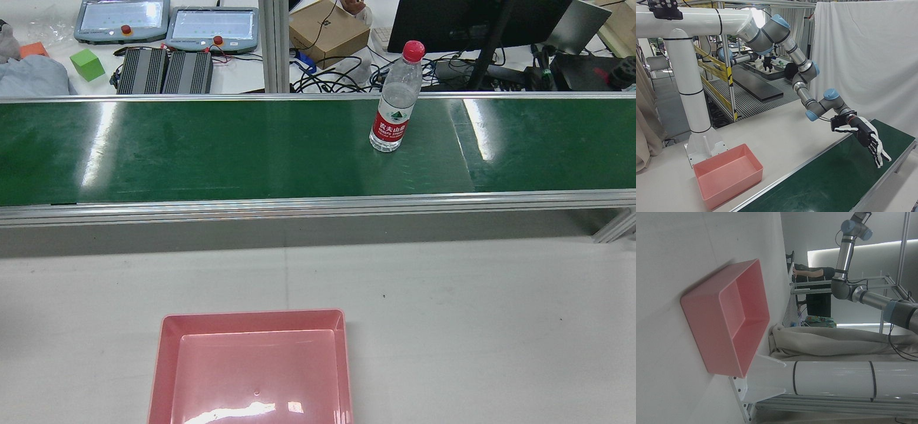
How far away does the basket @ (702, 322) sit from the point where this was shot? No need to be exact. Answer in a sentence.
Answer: It's 458 millimetres away.
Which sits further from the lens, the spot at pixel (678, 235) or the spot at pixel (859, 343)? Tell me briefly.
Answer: Farther: the spot at pixel (859, 343)
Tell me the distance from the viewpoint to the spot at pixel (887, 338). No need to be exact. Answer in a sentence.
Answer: I'd estimate 1097 millimetres.
